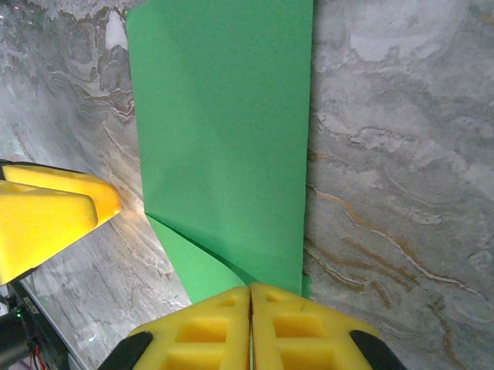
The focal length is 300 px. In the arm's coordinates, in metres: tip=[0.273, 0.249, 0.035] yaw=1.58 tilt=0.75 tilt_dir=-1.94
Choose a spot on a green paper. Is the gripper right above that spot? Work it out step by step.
Green paper: pixel (220, 67)
Spot straight below the gripper: (284, 277)
Offset right in the image: about -0.026 m
Offset up in the image: about 0.074 m
Image right, in the arm's axes = (cos(yaw), sin(yaw)) = (cos(1.58), sin(1.58)) = (-0.009, 1.000)
Image up, in the arm's axes = (-sin(yaw), cos(yaw)) = (-1.000, -0.009)
Move = offset right * image right + offset up * image up = -0.026 * (-0.009, 1.000) + 0.074 * (-1.000, -0.009) = (-0.074, -0.027) m
Goal = tip + move = (0.273, 0.249) + (-0.074, -0.027) = (0.199, 0.222) m
Distance to move = sqrt((-0.074)^2 + (-0.027)^2) = 0.079 m
Lined up (within 0.02 m)? 0.079 >= 0.02, so no
